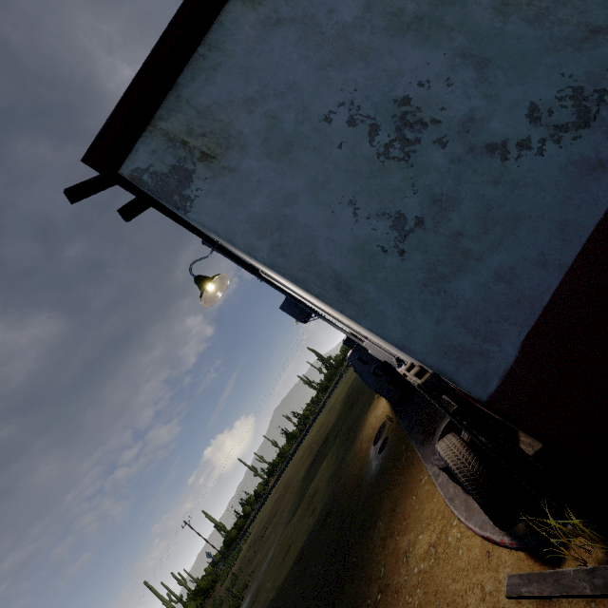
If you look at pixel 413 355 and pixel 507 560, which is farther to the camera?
pixel 507 560

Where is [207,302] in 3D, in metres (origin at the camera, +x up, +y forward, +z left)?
(0.02, 3.57, 1.13)

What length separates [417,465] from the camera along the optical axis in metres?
4.52

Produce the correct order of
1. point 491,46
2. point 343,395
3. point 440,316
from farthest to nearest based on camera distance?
point 343,395 → point 491,46 → point 440,316

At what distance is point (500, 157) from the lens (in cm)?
202

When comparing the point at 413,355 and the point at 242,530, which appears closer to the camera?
the point at 413,355

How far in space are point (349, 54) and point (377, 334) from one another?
2077 mm

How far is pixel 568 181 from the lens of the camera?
1.94 metres

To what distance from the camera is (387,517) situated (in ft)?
14.7

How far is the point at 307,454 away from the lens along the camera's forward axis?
22.9 meters

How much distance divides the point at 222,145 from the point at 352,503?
703cm

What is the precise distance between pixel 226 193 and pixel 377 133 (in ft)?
3.87

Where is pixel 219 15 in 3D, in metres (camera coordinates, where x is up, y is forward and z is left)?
(2.33, 2.46, 0.68)

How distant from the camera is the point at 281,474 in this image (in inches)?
1337

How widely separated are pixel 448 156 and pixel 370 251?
833mm

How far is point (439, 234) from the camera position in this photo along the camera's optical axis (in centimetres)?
203

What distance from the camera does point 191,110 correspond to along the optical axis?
7.91ft

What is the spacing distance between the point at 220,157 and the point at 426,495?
14.2ft

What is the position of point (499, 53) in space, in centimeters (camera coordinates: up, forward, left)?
(172, 209, -134)

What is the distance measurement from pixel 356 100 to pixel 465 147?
33.2 inches

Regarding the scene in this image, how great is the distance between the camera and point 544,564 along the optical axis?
1.94m

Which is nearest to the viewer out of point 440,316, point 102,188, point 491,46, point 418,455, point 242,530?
point 440,316

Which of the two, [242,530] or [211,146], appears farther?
[242,530]
